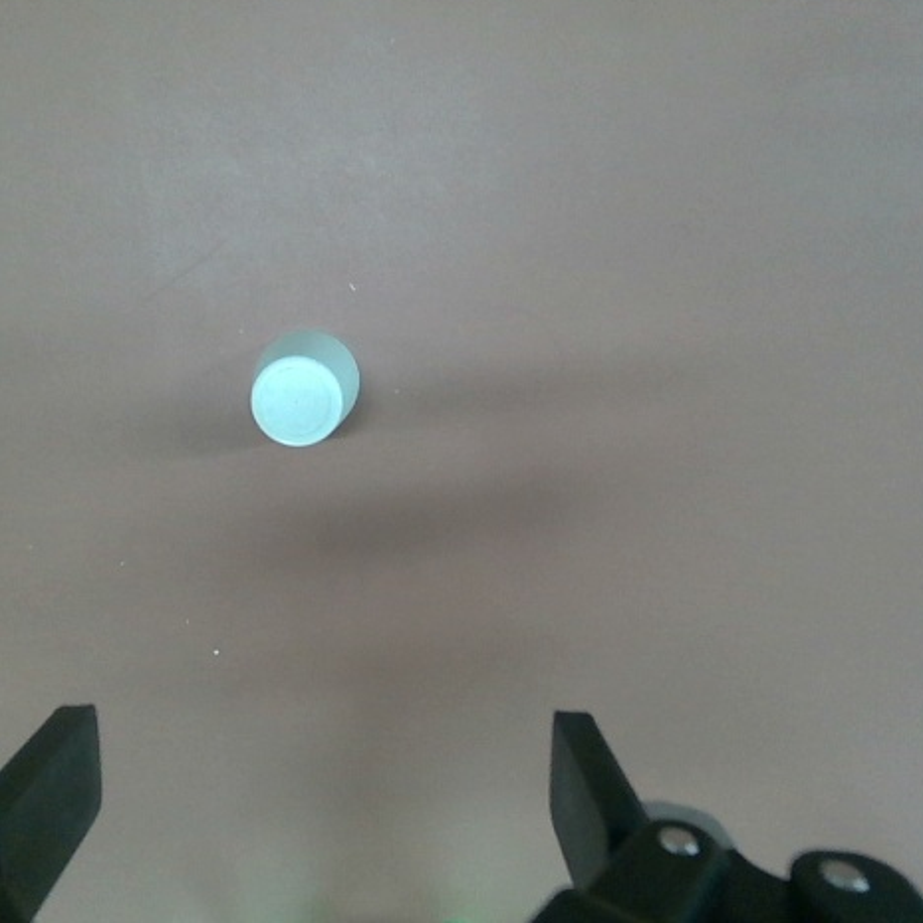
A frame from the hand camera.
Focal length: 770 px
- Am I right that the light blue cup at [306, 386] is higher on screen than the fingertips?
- Yep.
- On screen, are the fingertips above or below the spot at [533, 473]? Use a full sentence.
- The fingertips appear below the spot at [533, 473] in the shot.
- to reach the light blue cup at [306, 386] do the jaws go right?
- nope
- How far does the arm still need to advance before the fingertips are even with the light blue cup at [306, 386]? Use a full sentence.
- Looking down the gripper's axis, the fingertips are behind the light blue cup at [306, 386] by 31.2 cm.
